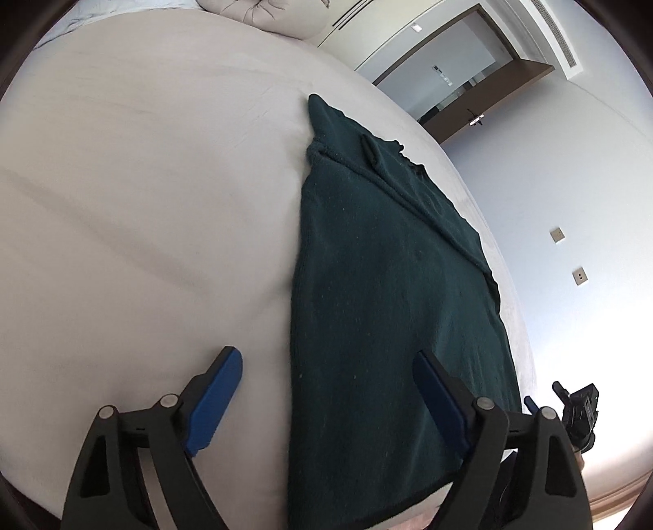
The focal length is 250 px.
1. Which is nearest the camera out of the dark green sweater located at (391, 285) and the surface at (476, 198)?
The dark green sweater located at (391, 285)
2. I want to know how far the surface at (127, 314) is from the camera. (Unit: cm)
Around 8.3 centimeters
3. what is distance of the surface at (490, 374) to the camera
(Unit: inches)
Around 10.7 inches
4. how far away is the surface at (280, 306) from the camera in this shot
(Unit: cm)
Around 13.8 centimeters
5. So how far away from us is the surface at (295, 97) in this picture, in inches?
Around 11.7 inches
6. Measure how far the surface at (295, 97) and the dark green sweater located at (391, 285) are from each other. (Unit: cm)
Around 31.1 centimeters
